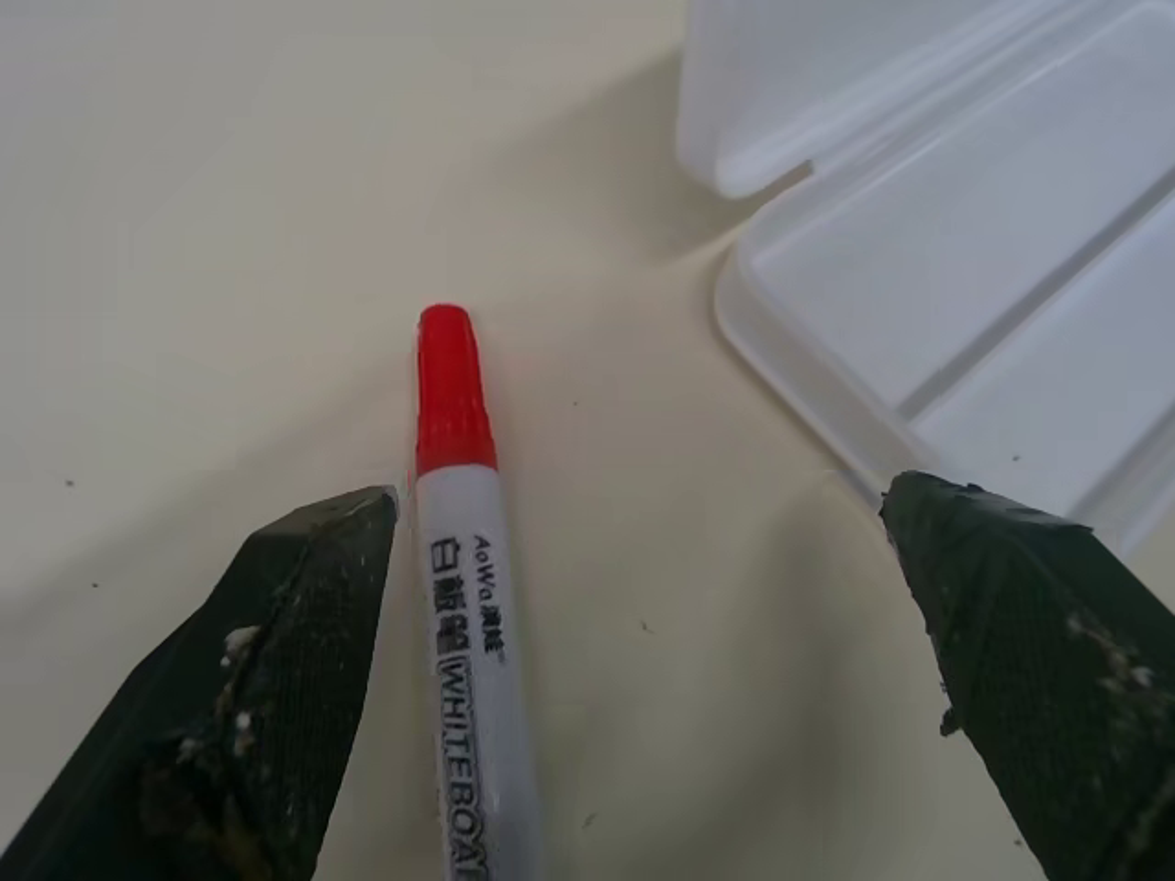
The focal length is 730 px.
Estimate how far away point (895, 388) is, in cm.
15.5
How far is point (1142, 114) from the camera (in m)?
0.200
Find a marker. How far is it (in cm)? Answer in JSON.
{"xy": [483, 742], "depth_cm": 10.8}
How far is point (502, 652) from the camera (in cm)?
11.5
